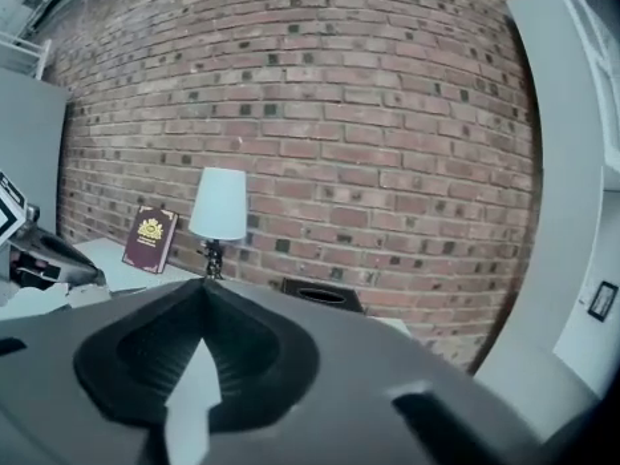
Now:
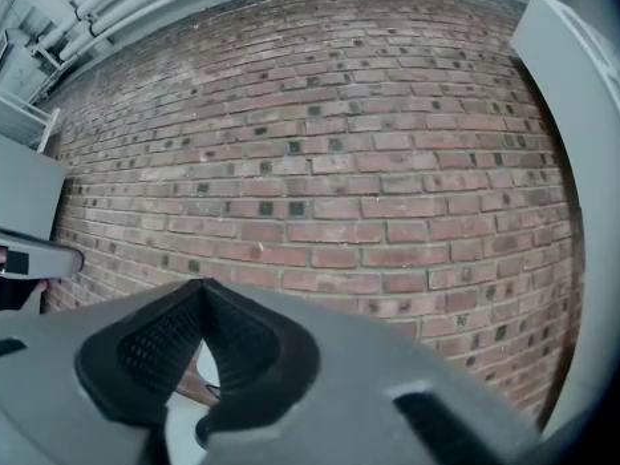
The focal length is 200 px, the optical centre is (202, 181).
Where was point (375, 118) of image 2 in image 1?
[347, 39]
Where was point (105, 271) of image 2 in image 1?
[112, 176]
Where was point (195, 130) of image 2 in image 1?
[187, 46]
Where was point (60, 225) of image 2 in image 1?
[67, 145]
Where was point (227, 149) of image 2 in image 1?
[215, 61]
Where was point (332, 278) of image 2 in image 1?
[295, 165]
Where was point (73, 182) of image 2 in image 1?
[75, 105]
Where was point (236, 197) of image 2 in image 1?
[221, 101]
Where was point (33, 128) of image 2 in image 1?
[26, 62]
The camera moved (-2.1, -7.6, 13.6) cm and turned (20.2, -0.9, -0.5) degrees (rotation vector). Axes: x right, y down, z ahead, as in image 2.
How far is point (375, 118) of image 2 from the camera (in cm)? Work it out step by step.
Match in image 1: (347, 39)
Lens distortion: too large to triangulate
Depth by eye: about 44.8 cm
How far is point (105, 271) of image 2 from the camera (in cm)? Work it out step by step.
Match in image 1: (112, 176)
Lens distortion: too large to triangulate
Depth by eye: about 70.1 cm
